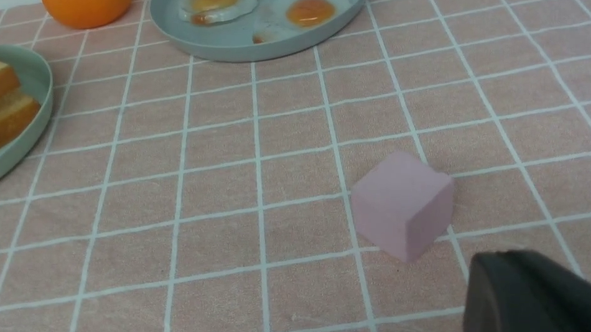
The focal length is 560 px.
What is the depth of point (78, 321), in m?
0.281
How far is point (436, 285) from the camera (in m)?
0.263
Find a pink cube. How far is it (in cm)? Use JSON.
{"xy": [402, 194], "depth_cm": 25.9}
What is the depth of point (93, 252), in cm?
31.2
